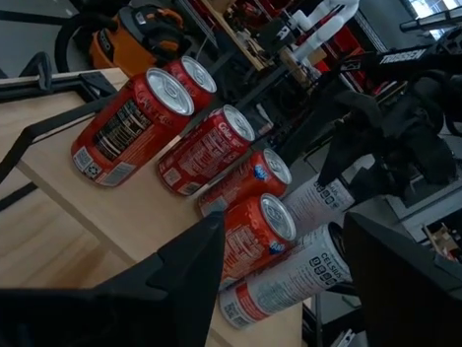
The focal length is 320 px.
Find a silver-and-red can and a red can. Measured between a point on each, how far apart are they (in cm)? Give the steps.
Silver-and-red can: at (192, 75), depth ≈ 36.0 cm
Red can: at (217, 143), depth ≈ 36.6 cm
Offset across the image ≈ 8.1 cm
Depth offset = 36.6 - 36.0 = 0.6 cm
Straight-line distance = sqrt(offset across the image^2 + depth offset^2) = sqrt(8.1^2 + 0.6^2) = 8.1 cm
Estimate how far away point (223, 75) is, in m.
3.099
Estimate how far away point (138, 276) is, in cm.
6.2
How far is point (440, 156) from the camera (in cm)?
34.8
